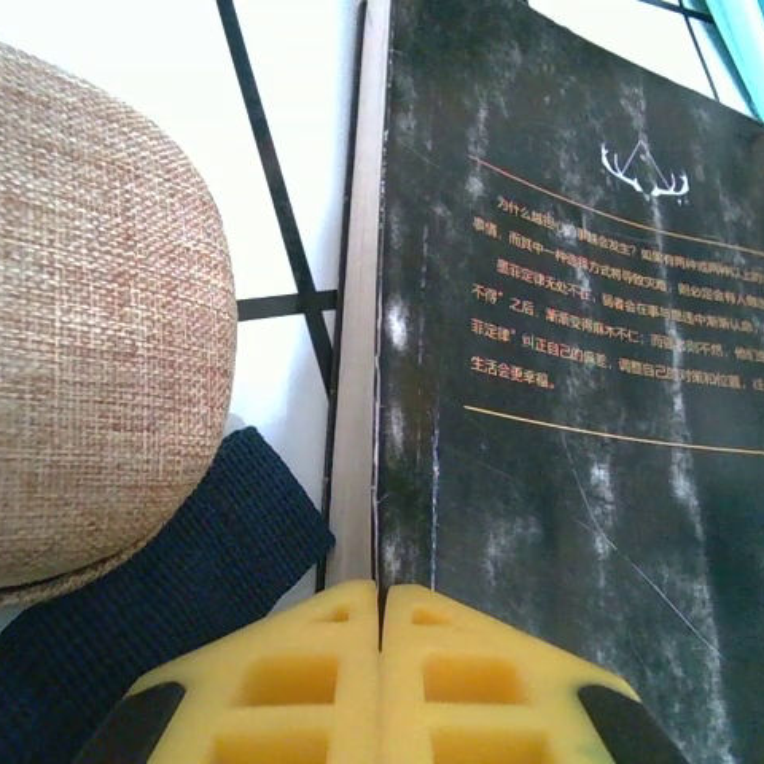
Question: Can you say whether the tan woven oval pouch located at 27,319 must move left to come in line with the gripper, which is not moving?
Answer: Nope

Question: Is the navy knitted strap located at 107,639 offset to the right relative to the end effector?
Answer: Nope

Question: Picture-wise, does getting the navy knitted strap located at 107,639 to the tan woven oval pouch located at 27,319 require moving it down or up?
Answer: Up

